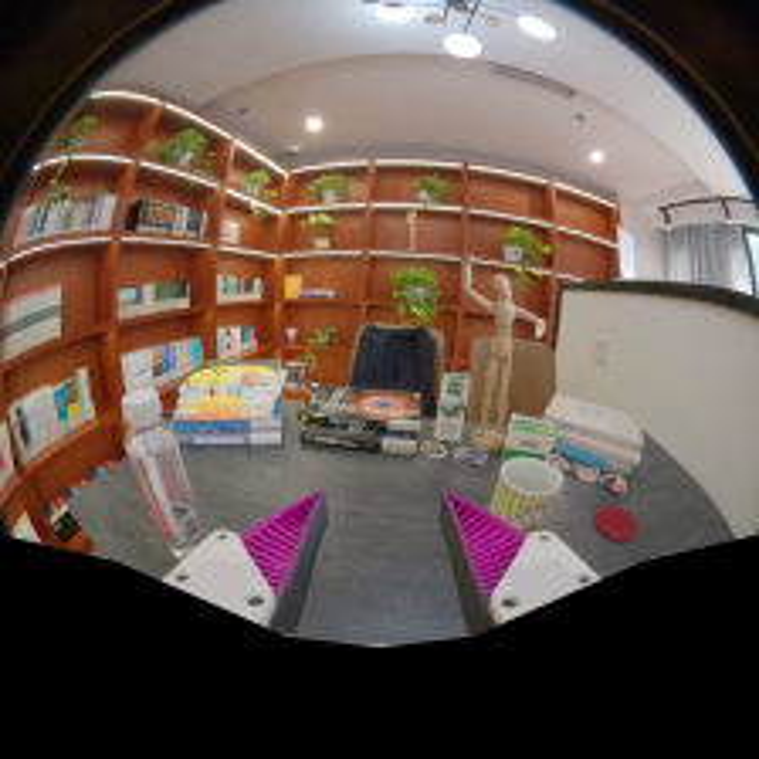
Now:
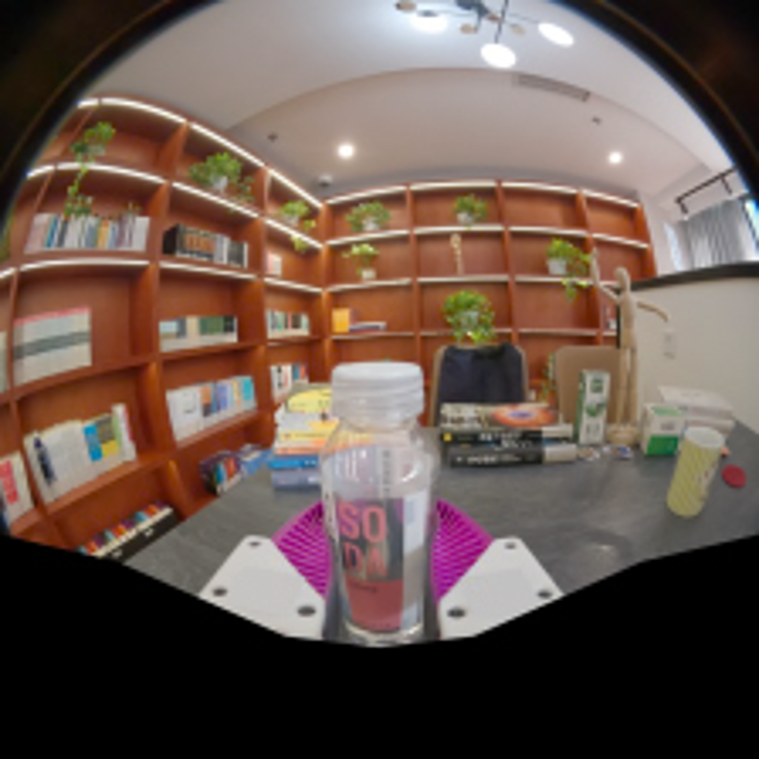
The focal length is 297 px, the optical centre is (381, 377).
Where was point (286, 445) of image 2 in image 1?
[182, 412]
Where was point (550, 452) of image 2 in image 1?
[388, 444]
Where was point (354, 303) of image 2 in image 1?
[306, 270]
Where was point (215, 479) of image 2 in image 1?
hidden
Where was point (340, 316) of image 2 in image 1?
[292, 282]
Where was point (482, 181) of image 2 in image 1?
[449, 162]
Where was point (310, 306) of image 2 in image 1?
[264, 271]
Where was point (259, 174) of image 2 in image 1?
[224, 147]
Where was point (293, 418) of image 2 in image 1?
[191, 391]
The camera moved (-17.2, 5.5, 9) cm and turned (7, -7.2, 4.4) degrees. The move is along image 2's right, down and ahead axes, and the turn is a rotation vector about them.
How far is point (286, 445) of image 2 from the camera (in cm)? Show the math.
Match in image 1: (182, 412)
Lens distortion: too large to triangulate
Depth by eye ≈ 40.9 cm
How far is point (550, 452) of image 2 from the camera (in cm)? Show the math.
Match in image 1: (388, 444)
Lens distortion: too large to triangulate
Depth by eye ≈ 38.3 cm
